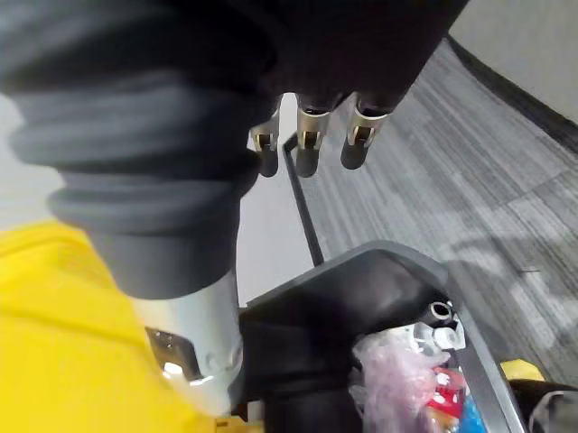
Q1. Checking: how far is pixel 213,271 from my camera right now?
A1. Close to 59 mm.

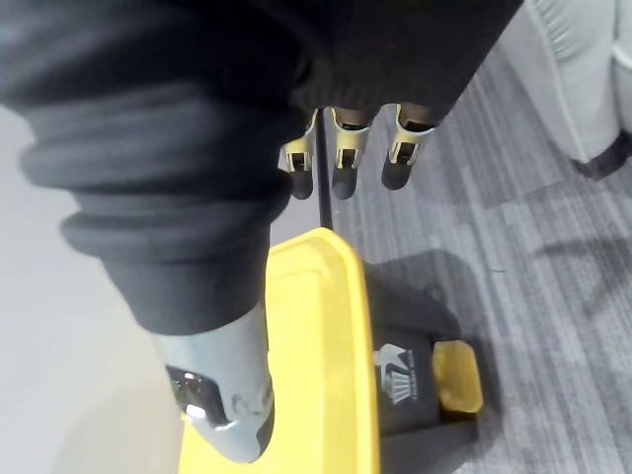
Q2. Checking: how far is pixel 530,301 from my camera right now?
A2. Close to 533 mm.

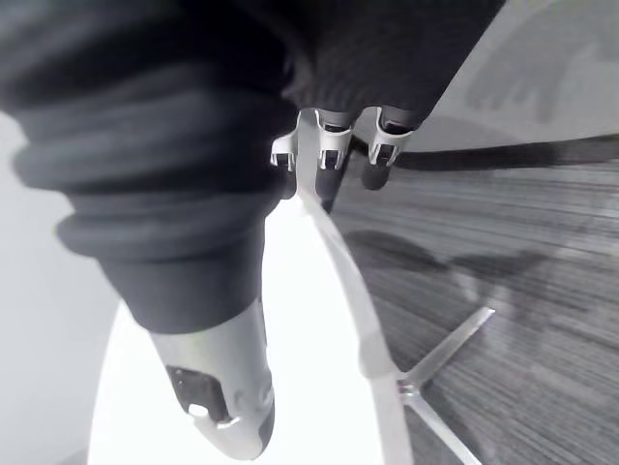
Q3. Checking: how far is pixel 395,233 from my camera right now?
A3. Close to 786 mm.

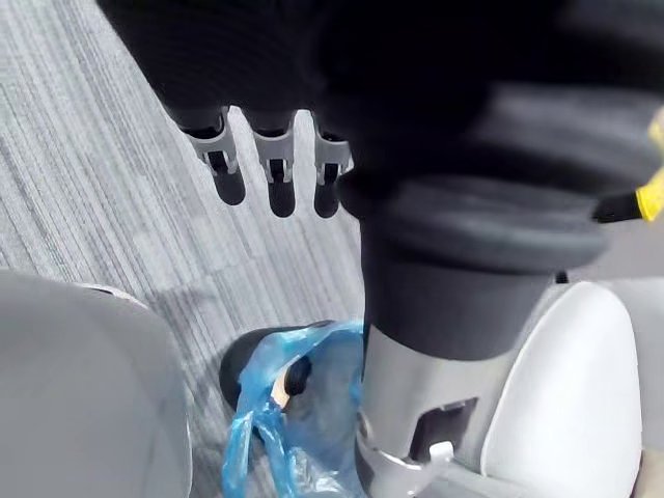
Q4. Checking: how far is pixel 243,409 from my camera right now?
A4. Close to 321 mm.

